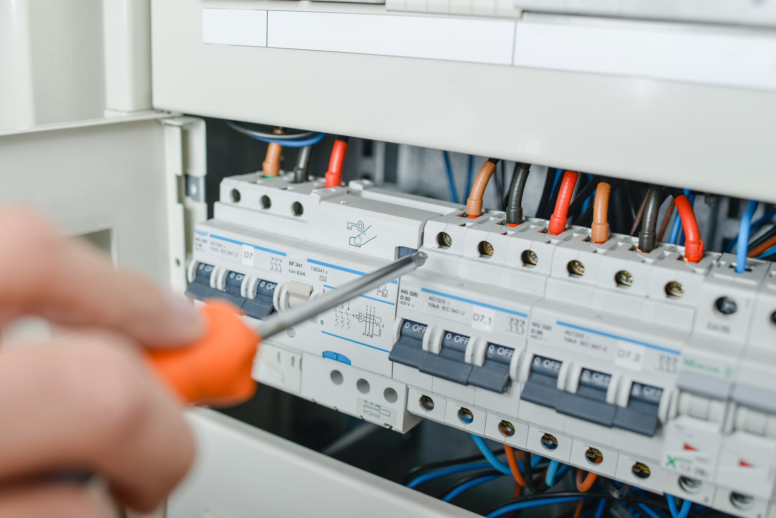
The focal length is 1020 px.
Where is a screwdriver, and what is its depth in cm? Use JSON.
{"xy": [240, 340], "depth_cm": 39.3}
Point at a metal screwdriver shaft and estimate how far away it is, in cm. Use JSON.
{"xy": [338, 295], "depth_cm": 46.6}
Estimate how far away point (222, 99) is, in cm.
62.4
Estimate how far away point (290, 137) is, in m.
0.656
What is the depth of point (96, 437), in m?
0.345
